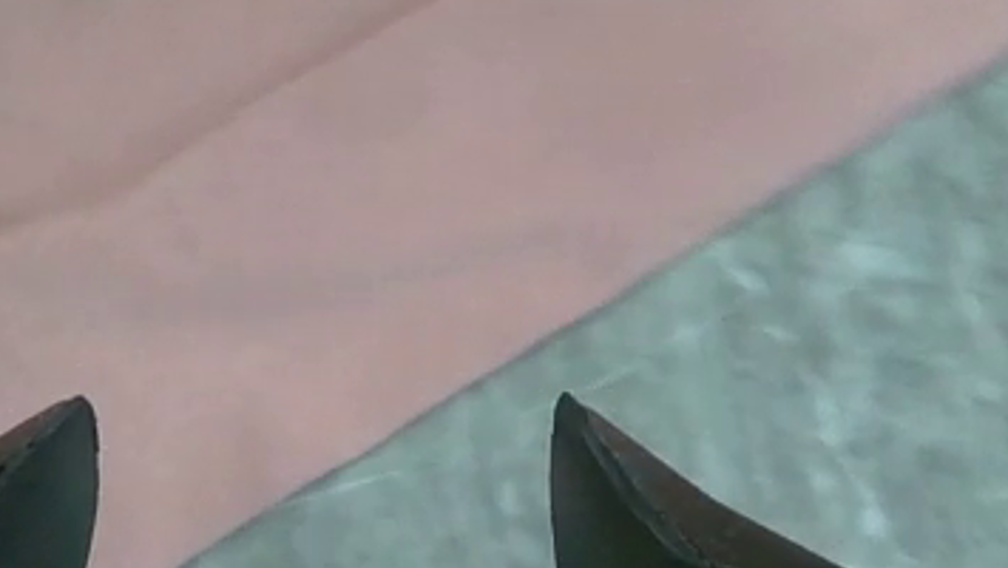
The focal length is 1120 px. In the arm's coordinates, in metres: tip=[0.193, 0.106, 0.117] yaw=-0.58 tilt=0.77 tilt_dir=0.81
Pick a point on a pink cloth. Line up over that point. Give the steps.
Pink cloth: pixel (237, 83)
Spot straight below the gripper: (260, 314)
Offset right in the picture ≈ -0.004 m
Offset up in the picture ≈ 0.052 m
Picture right, in the arm's axes = (cos(yaw), sin(yaw)) = (cos(-0.58), sin(-0.58)) = (0.836, -0.548)
Picture up, in the arm's axes = (-sin(yaw), cos(yaw)) = (0.548, 0.836)
Move = offset right · picture right + offset up · picture up = -0.004 · (0.836, -0.548) + 0.052 · (0.548, 0.836) = (0.025, 0.046) m
Goal = tip + move = (0.193, 0.106) + (0.025, 0.046) = (0.218, 0.152) m
Length of the move = √(0.025² + 0.046²) = 0.052 m
Lined up to begin with (within 0.02 m)? 0.052 ≥ 0.02, so no
